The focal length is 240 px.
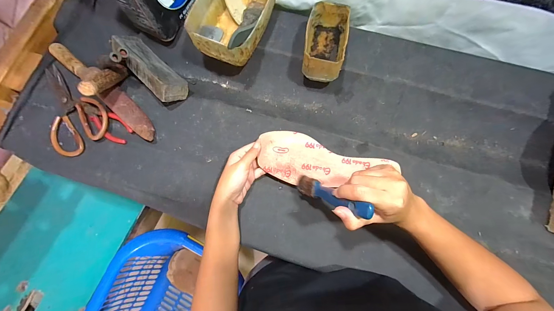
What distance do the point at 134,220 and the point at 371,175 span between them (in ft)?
2.197

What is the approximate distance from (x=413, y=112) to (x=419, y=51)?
0.119 meters

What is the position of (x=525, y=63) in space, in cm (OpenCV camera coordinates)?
(67.1, -24.8, 63.7)

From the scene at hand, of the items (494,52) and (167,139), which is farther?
(494,52)

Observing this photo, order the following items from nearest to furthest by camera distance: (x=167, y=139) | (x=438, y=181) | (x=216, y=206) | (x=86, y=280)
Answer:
(x=216, y=206) → (x=438, y=181) → (x=167, y=139) → (x=86, y=280)

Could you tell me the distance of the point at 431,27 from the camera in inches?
25.11

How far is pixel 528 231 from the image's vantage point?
1.224 ft

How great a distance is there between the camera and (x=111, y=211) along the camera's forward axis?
2.199 ft

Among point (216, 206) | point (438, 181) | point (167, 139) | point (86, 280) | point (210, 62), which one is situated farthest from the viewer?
point (86, 280)

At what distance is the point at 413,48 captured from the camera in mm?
460

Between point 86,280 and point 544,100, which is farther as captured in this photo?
point 86,280

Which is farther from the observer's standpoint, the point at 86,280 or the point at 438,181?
the point at 86,280

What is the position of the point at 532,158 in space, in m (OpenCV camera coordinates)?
(0.469, 0.006, 0.434)

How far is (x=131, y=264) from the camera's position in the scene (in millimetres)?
667

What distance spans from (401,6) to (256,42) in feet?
1.394

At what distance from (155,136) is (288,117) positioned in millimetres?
253

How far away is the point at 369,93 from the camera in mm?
469

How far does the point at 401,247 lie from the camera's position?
375 mm

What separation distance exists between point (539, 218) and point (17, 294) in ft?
3.813

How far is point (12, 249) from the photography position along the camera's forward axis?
2.175ft

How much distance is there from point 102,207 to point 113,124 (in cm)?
35.3

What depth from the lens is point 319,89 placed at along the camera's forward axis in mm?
489

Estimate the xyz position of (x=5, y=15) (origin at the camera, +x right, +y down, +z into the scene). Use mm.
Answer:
(-803, -414, 698)
